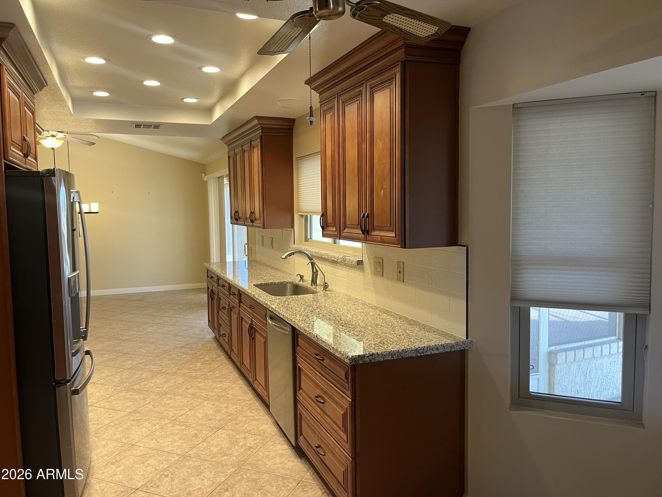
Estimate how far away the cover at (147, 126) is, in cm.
499.1
